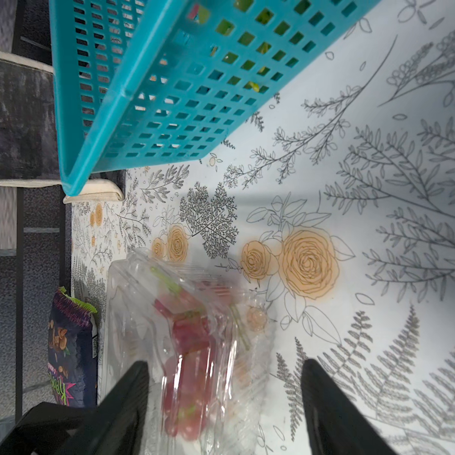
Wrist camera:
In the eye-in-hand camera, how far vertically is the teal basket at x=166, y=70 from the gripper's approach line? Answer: Up 9.6 centimeters.
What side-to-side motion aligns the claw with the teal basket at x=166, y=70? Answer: Left 2.5 centimeters.
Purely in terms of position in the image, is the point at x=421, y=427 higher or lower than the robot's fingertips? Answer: Lower.
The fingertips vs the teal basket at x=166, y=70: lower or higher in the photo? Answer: Lower.
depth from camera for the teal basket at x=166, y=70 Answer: 11.2 centimeters.
